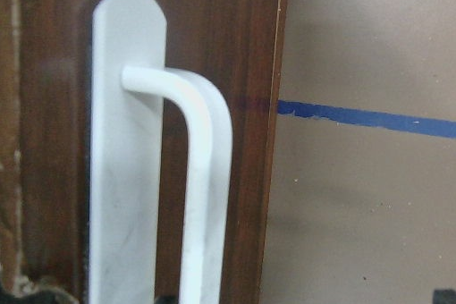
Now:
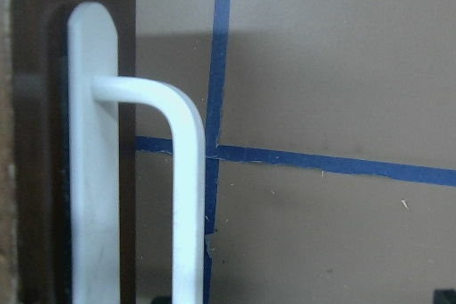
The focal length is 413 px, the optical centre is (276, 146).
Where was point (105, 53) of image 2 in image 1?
moved
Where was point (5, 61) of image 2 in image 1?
moved
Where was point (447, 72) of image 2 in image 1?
out of view
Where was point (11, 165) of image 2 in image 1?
moved
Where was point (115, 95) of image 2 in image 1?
moved
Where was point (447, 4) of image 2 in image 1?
out of view
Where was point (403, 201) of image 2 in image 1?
out of view
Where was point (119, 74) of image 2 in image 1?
moved
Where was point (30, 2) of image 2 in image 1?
moved
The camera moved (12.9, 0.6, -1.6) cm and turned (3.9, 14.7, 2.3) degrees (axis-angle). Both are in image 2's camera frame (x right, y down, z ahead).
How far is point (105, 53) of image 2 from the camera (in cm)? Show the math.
Match in image 1: it moved, so can't triangulate
Depth by eye: about 13.3 cm
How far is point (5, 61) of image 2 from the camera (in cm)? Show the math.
Match in image 1: it moved, so can't triangulate
Depth by eye: about 10.7 cm
